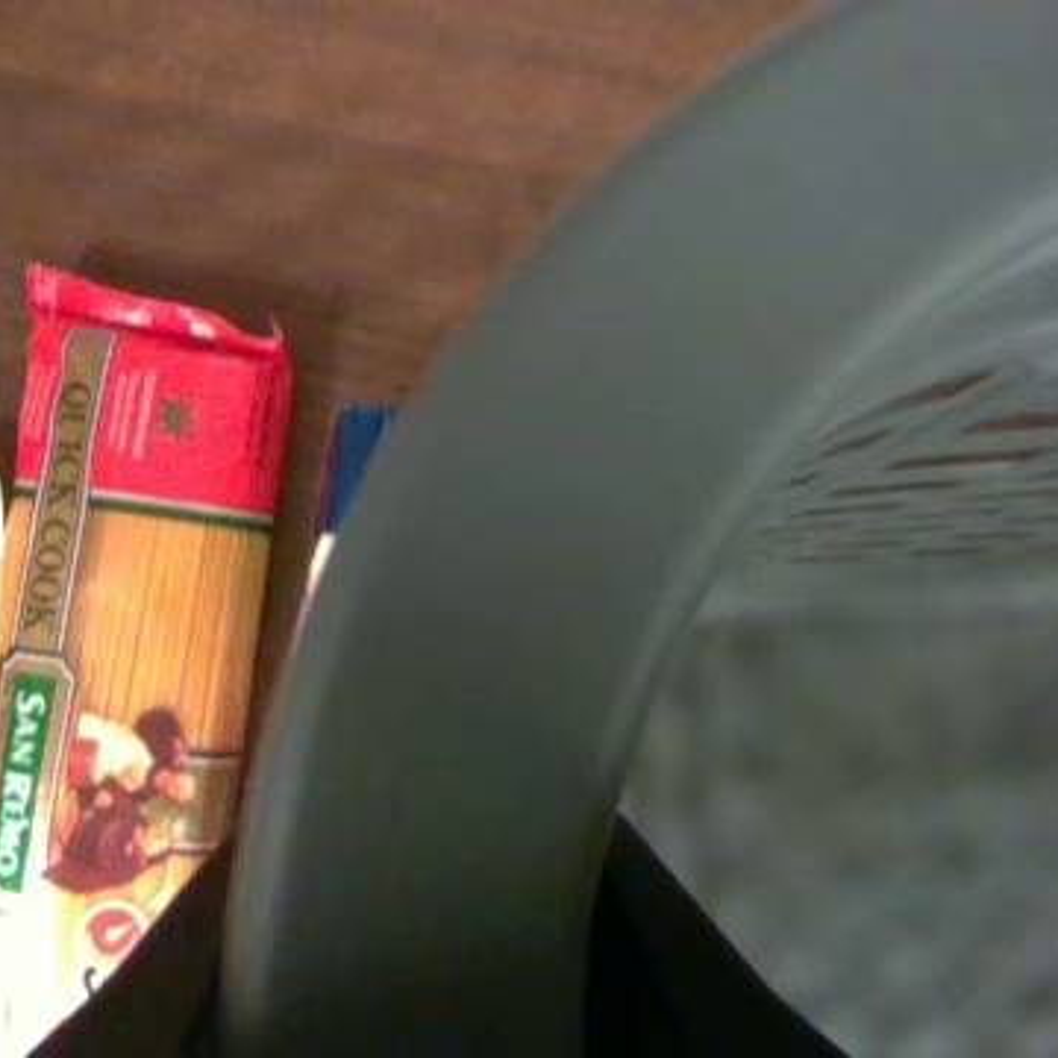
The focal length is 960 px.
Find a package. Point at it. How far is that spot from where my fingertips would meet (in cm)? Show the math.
Where the fingertips would meet: at (454, 868), depth ~ 9.5 cm
Package: at (157, 386), depth ~ 30.5 cm
Forward = object depth - fingertip depth = 30.5 - 9.5 = 21.0 cm
Right of the fingertips ~ -9.7 cm
Down from the fingertips ~ -8.0 cm
Straight-line distance = sqrt(forward**2 + right**2 + down**2) = sqrt(21.0**2 + (-9.7)**2 + (-8.0)**2) = 24.5 cm
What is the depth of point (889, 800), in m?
0.31
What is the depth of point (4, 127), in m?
0.34
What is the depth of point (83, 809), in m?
0.29
